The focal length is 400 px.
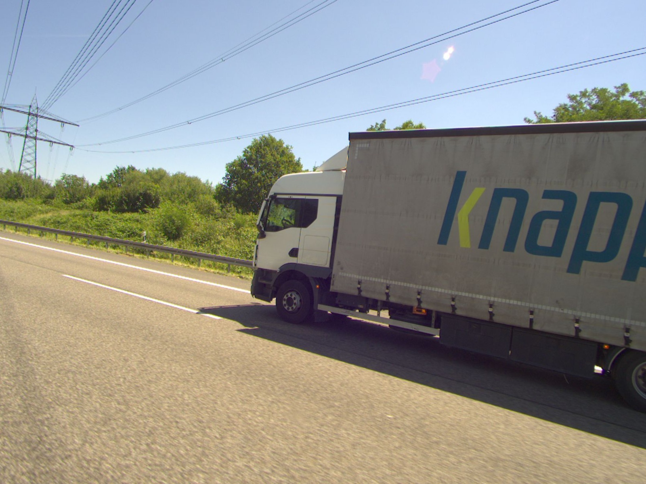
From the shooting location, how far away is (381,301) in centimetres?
700

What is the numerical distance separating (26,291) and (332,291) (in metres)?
6.16

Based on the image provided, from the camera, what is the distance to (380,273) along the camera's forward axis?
23.0 ft

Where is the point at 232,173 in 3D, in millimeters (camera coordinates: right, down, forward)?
(-12852, -9405, 57308)

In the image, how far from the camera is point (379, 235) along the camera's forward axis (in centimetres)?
713

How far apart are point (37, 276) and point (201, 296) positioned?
418cm

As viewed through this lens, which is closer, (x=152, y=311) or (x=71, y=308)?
(x=71, y=308)

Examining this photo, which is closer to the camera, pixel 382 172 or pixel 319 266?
pixel 382 172

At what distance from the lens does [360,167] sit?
7.86m

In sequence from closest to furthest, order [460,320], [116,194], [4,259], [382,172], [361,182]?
[460,320]
[382,172]
[361,182]
[4,259]
[116,194]

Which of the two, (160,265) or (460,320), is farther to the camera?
(160,265)

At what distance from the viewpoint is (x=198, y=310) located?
8349mm

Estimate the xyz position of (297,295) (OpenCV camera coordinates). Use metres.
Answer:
(-0.52, 1.08, 8.28)

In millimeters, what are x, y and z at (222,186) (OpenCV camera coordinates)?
(-14816, -7881, 59484)

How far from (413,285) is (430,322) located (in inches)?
77.3

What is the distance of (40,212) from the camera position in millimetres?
38406

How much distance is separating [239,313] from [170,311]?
142 centimetres

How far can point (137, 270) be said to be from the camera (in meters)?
15.1

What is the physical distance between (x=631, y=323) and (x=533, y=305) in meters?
1.15

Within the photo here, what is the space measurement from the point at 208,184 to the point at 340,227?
70.1 m

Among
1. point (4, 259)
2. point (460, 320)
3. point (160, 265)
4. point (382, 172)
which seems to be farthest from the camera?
point (160, 265)

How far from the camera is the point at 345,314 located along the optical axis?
24.7 feet

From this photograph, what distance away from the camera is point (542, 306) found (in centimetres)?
563
